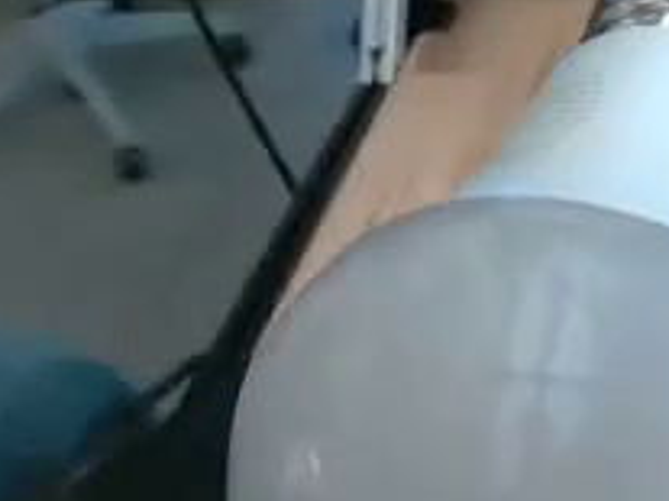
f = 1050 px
Prompt: Judge whether pixel (x=654, y=311) lies more than 30 millimetres away from the camera. Answer yes or no.
Response: yes

Prompt: How far from the camera would you say pixel (x=344, y=218) is?
Response: 493 millimetres

Prompt: Looking from the camera, how much further away is pixel (x=98, y=185) than pixel (x=324, y=202)?
Response: 1580 millimetres

Prompt: Camera distance of pixel (x=105, y=389)?
Response: 552 millimetres

Prompt: what depth is pixel (x=53, y=305) at
Response: 1836 millimetres

Prompt: Pixel (x=605, y=357) is how far from the camera?
Response: 68 millimetres

Prompt: Checking: how far is pixel (x=53, y=305) from pixel (x=654, y=311)?
Response: 1834 millimetres

Prompt: What's the distance between pixel (x=98, y=185) and pixel (x=344, y=218)?
Response: 1660 millimetres

